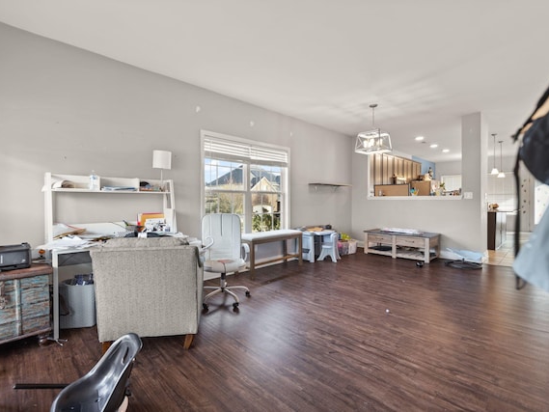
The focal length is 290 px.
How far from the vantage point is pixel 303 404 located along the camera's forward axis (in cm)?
169

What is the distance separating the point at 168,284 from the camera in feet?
7.19

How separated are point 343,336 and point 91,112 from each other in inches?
138

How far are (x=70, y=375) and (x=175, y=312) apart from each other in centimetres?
76

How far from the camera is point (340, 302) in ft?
11.0

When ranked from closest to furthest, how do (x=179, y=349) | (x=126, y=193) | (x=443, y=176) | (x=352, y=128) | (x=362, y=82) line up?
(x=179, y=349), (x=126, y=193), (x=362, y=82), (x=352, y=128), (x=443, y=176)

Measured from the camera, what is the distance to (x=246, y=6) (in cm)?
250

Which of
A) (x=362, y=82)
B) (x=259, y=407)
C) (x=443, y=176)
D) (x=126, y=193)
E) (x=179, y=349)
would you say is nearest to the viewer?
(x=259, y=407)

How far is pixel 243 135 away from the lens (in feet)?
15.8

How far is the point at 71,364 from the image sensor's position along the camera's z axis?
2072mm

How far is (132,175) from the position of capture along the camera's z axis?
3.51 metres

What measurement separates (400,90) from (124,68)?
3799 millimetres

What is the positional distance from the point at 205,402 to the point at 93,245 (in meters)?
1.73

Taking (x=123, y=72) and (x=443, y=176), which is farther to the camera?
(x=443, y=176)

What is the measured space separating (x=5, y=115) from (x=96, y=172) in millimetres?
901

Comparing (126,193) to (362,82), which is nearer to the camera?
(126,193)

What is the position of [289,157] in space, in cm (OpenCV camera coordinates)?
(30, -94, 563)

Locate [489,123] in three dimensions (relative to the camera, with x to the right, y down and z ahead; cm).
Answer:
(454, -174, 622)

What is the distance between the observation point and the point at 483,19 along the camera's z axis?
2.70 metres

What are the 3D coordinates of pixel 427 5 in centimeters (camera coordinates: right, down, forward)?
(131, -171, 250)

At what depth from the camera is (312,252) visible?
550cm

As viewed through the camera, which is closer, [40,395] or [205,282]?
[40,395]

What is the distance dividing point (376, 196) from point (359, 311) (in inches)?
177
